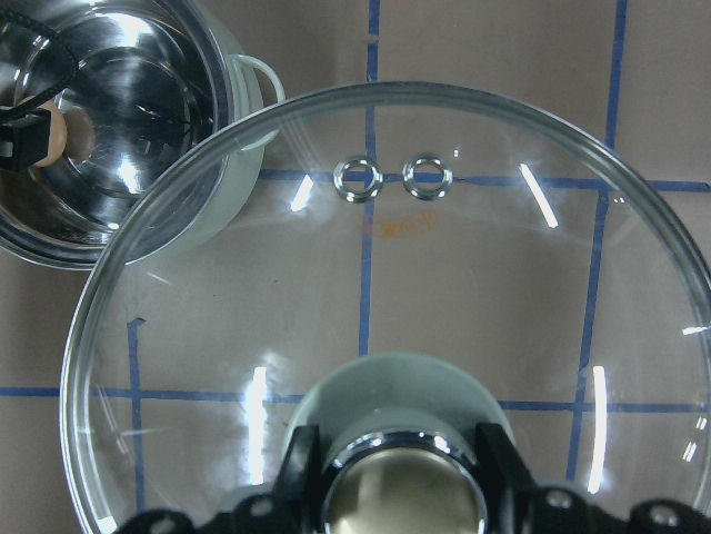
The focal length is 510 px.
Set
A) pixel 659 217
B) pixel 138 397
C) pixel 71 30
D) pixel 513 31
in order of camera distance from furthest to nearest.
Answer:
pixel 138 397 > pixel 513 31 > pixel 71 30 > pixel 659 217

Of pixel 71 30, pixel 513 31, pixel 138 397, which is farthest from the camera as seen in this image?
pixel 138 397

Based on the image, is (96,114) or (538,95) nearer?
(96,114)

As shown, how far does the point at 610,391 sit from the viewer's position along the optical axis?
526mm

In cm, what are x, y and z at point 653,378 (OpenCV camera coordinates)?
(29.0, 11.4, 50.9)

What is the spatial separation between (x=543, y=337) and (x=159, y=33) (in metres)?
0.467

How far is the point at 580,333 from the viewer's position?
1.762 feet

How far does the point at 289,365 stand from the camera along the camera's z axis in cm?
53.6

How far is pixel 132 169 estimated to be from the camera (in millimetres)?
471

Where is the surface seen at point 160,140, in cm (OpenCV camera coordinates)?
(-18.3, -11.2, 46.7)

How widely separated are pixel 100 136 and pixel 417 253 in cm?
31.9

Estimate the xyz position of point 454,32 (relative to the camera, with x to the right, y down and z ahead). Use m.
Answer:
(0.089, -0.221, 0.492)

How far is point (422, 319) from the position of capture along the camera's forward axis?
0.538 metres

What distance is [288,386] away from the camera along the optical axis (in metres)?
0.532

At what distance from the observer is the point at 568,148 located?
0.203 meters

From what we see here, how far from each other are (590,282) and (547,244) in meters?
0.061

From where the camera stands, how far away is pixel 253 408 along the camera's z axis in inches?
20.71

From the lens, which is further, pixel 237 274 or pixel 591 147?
pixel 237 274

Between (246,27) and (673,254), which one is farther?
(246,27)

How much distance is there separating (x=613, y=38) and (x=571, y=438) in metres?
0.411

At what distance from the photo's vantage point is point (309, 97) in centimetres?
20.2

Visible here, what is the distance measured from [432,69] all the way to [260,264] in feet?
0.848

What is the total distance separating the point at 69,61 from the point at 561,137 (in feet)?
1.434
